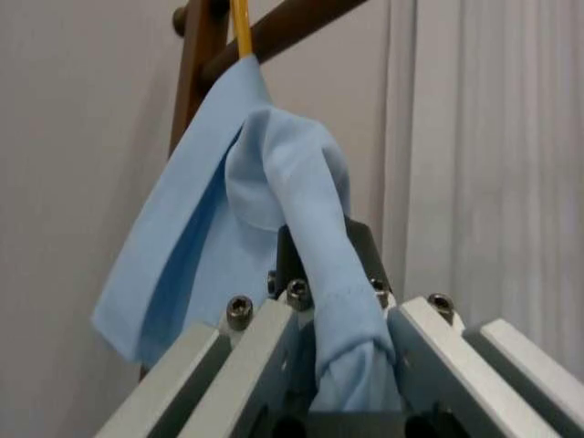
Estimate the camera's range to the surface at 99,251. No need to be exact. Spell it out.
Thirty-four centimetres

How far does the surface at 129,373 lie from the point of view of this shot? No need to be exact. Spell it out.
Thirty-five centimetres

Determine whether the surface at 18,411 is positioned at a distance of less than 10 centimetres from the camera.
No

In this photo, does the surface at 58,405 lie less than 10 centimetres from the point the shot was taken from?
No

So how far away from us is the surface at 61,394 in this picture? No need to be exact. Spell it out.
Thirty-two centimetres

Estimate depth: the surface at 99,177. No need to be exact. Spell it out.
Thirty-five centimetres

